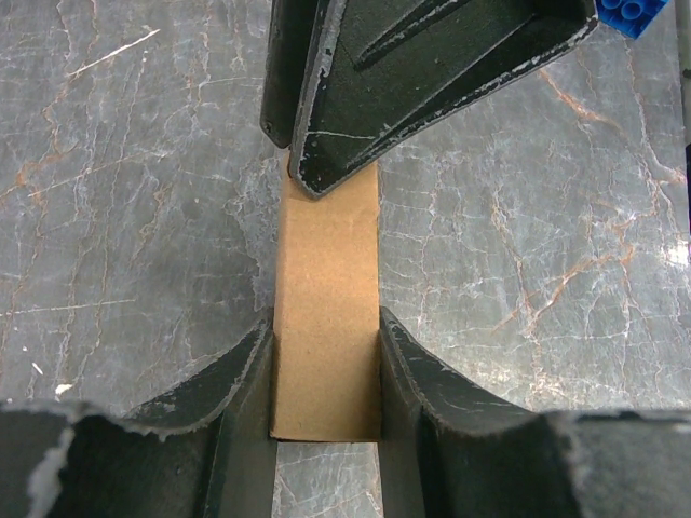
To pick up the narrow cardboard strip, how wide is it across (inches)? 1.0
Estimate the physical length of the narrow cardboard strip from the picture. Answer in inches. 2.5
